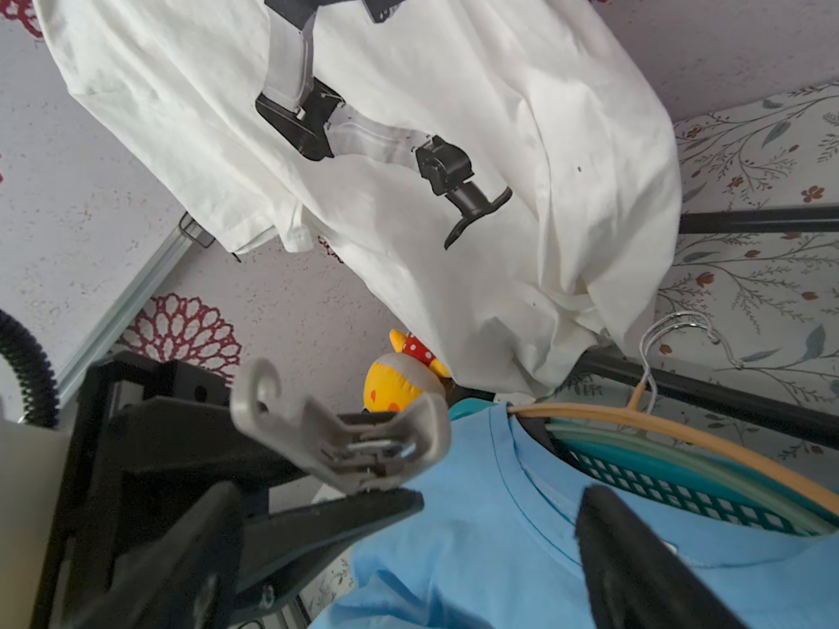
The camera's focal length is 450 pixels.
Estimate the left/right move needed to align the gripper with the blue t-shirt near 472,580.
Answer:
right 0.036 metres
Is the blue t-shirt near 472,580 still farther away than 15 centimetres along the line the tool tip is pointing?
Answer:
no
